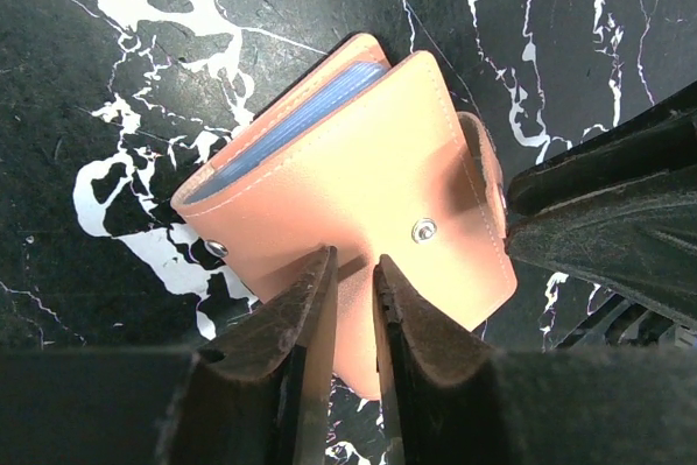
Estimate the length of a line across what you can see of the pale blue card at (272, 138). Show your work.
True size ≈ 6.4 cm
Endpoints: (184, 200), (379, 63)
Apparent size = √((379 - 184)² + (200 - 63)²) = 238 px
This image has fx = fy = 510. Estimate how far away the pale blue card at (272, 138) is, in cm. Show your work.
Depth = focal length · true size / apparent size = 510 · 6.4 / 238 = 13.7 cm
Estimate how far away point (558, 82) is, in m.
0.200
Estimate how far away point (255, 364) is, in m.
0.068
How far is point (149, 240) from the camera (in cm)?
13.4
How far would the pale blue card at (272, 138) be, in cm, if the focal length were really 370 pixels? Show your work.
Depth = focal length · true size / apparent size = 370 · 6.4 / 238 = 9.9 cm
